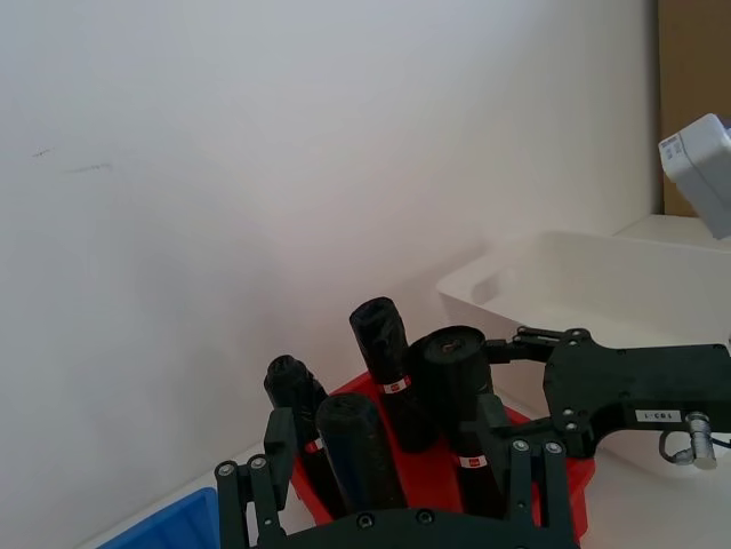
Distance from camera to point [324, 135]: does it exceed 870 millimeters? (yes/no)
no
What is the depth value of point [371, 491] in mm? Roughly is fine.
Close to 287 millimeters.
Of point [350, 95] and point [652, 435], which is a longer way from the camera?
Point [350, 95] is the more distant one.
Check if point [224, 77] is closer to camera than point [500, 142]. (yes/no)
yes
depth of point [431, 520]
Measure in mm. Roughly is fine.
Somewhere near 125 millimeters.
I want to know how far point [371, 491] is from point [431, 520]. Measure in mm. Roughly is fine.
Around 177 millimeters.
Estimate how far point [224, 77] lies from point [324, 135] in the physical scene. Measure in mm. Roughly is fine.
Estimated: 121 millimeters.
